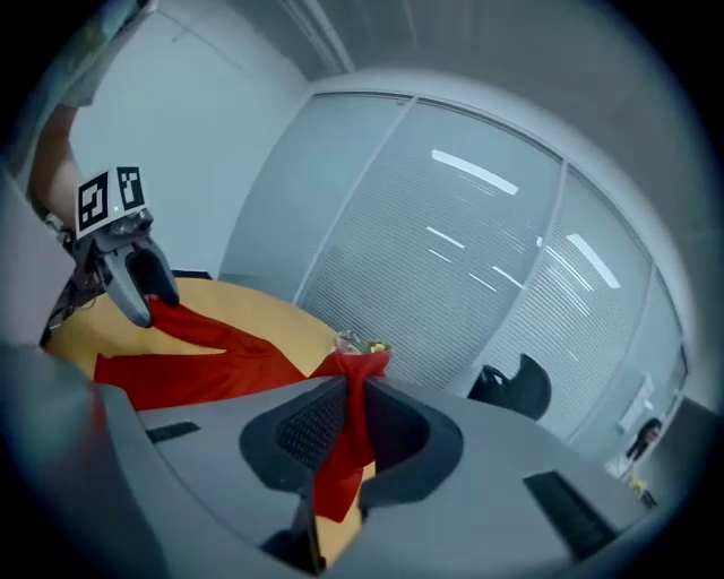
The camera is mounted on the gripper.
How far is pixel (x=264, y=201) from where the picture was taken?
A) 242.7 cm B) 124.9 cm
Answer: B)
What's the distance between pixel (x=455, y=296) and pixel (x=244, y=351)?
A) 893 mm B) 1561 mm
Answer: A)
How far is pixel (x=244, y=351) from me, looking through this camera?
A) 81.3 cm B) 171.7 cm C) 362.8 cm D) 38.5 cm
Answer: D)
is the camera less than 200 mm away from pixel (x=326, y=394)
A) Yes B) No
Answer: A)
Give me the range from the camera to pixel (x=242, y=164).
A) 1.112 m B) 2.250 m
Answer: A)
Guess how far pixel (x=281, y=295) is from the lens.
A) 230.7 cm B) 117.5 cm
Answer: B)
